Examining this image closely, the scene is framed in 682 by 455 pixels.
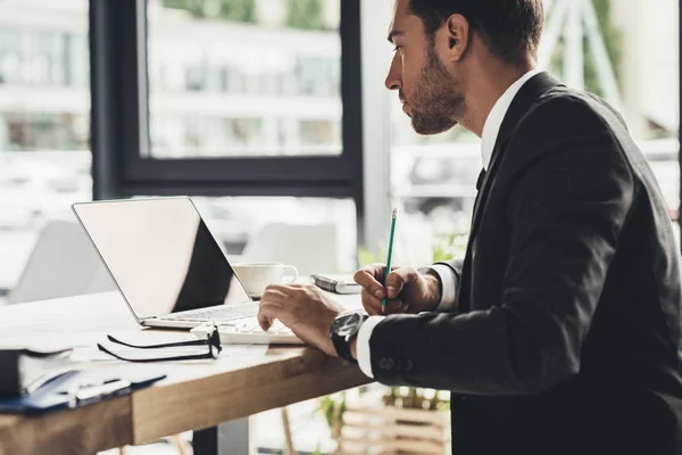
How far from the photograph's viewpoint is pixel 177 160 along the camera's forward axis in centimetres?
444

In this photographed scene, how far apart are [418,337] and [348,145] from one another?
2689 mm

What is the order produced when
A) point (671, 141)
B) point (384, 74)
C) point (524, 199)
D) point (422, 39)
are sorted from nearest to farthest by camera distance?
point (524, 199) → point (422, 39) → point (671, 141) → point (384, 74)

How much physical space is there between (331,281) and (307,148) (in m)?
2.00

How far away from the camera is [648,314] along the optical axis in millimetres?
1425

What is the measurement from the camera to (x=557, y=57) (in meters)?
3.51

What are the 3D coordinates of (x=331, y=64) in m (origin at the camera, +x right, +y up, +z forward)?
(-0.04, 0.63, 4.04)

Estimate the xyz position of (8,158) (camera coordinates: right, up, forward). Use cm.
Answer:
(-149, 31, 466)

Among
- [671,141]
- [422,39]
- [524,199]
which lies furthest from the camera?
[671,141]

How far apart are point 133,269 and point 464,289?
61 cm

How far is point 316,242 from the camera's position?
3309 mm

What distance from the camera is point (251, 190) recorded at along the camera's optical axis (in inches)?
167

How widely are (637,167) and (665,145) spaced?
6.79ft

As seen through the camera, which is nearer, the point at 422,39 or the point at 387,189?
the point at 422,39

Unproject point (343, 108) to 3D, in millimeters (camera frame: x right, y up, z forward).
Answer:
(11, 457, 4000)

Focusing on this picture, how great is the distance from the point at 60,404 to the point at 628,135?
832 mm

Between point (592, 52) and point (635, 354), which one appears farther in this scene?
point (592, 52)

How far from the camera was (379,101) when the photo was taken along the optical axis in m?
3.95

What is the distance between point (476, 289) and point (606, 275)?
6.9 inches

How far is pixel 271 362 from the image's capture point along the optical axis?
146 cm

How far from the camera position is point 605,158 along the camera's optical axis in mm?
1330

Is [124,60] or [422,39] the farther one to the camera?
[124,60]

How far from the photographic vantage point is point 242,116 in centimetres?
425
